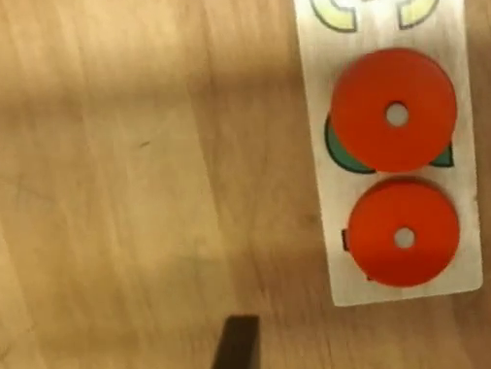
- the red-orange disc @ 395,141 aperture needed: 3.7 centimetres.
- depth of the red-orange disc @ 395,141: 21.4 centimetres.
